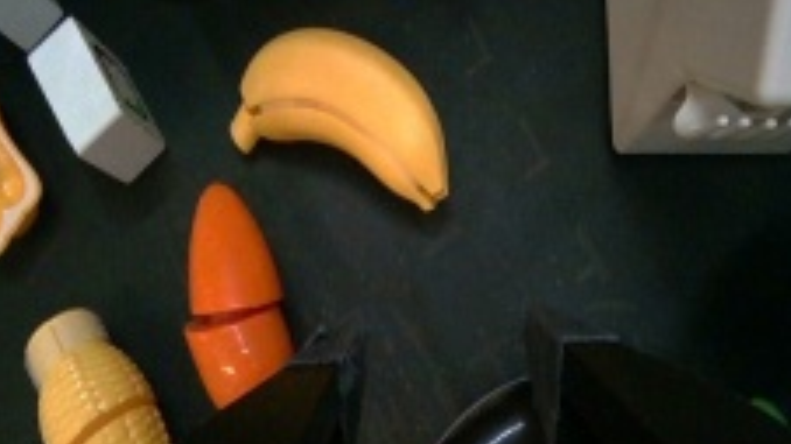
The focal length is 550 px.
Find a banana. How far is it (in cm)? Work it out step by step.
Position in the image: (341, 89)
Endpoints: (247, 77), (444, 139)
Span in pixels = √((444 - 247)² + (139 - 77)²) = 207 px
Actual span ≈ 8.0 cm
Depth = focal length × actual span / span in pixels = 550 × 8.0 / 207 = 21.3 cm
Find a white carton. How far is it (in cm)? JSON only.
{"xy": [89, 89], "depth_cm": 20.3}
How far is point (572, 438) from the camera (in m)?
0.121
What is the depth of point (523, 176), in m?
0.229
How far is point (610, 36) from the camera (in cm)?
22.4
